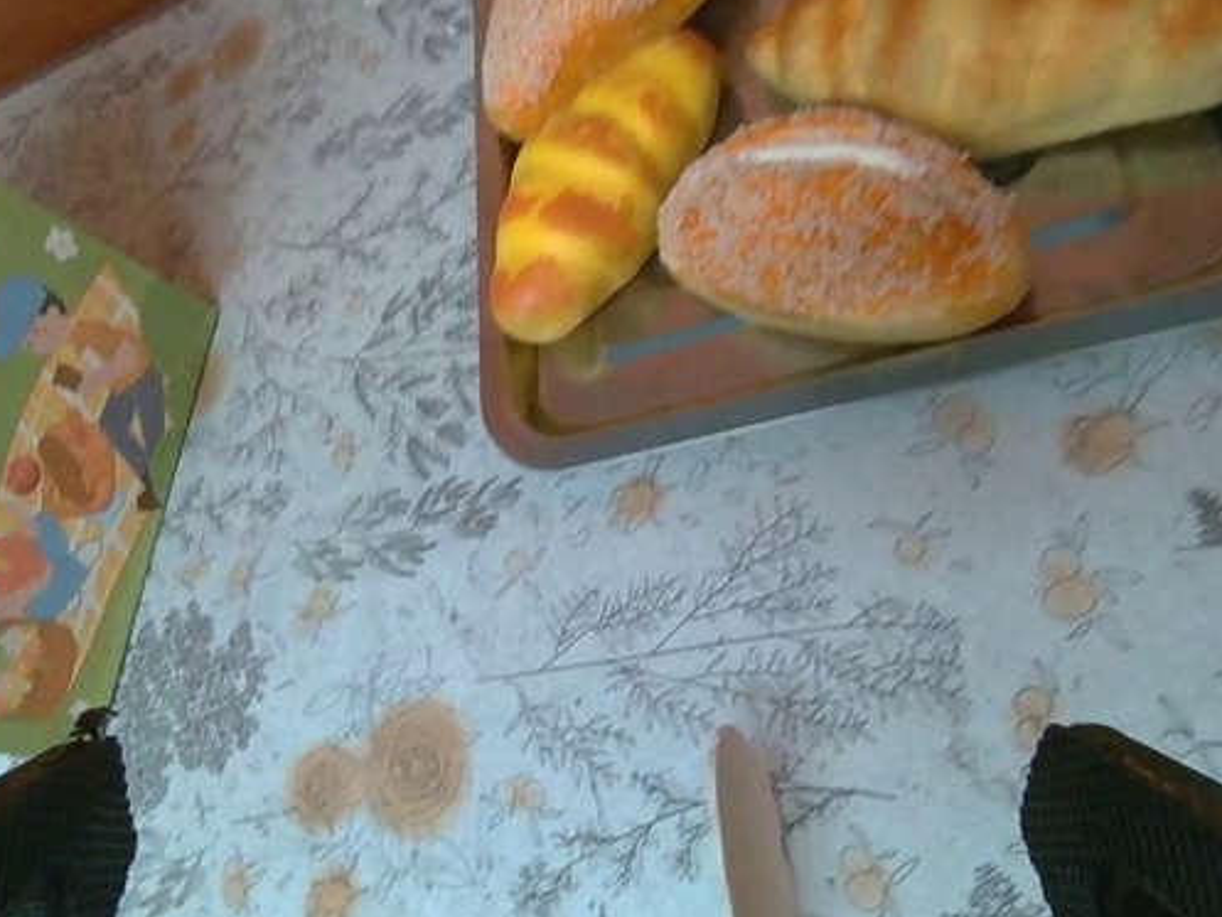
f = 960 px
breadth of the sugared bun near (834, 224):
6.6 cm
the sugared bun near (834, 224) measured length:
10.3 cm
